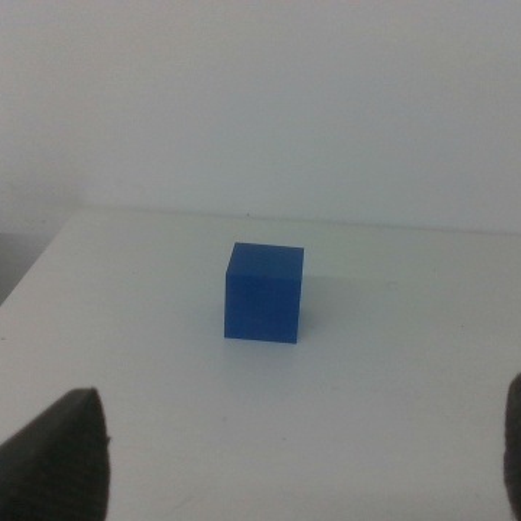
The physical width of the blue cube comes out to 5.2 cm.
